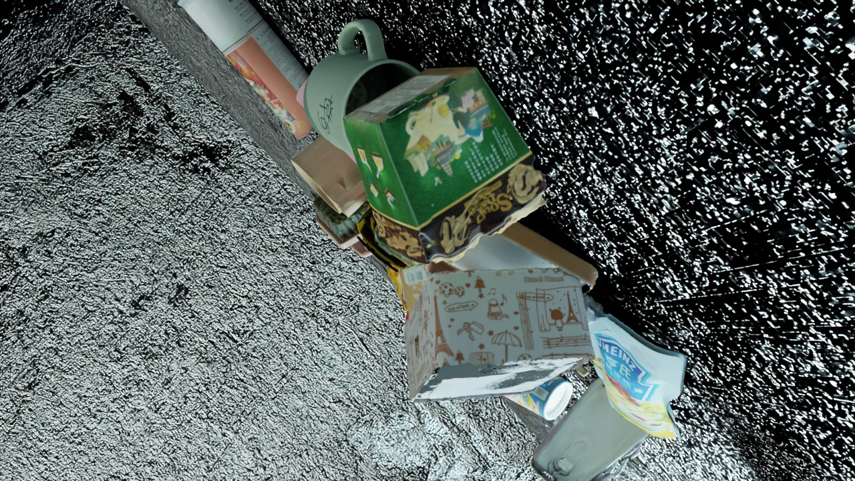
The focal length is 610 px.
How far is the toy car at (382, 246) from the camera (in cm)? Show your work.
Opposite edges: (368, 206), (419, 264)
True size across the line of sight ≈ 7.9 cm
Apparent size = sqrt((419 - 368)^2 + (264 - 206)^2) = 77 px
Distance = focal length * true size / apparent size = 610 * 7.9 / 77 = 62.6 cm
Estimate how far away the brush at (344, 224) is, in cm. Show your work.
Opposite edges: (365, 201), (365, 257)
True size across the line of sight ≈ 7.7 cm
Apparent size = 257 - 201 = 56 px
Distance = focal length * true size / apparent size = 610 * 7.7 / 56 = 83.9 cm
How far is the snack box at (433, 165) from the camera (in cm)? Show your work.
Opposite edges: (408, 78), (496, 233)
True size across the line of sight ≈ 12.7 cm
Apparent size = sqrt((496 - 408)^2 + (233 - 78)^2) = 178 px
Distance = focal length * true size / apparent size = 610 * 12.7 / 178 = 43.5 cm
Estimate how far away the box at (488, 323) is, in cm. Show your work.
Opposite edges: (405, 321), (587, 321)
True size across the line of sight ≈ 16.6 cm
Apparent size = 587 - 405 = 182 px
Distance = focal length * true size / apparent size = 610 * 16.6 / 182 = 55.6 cm
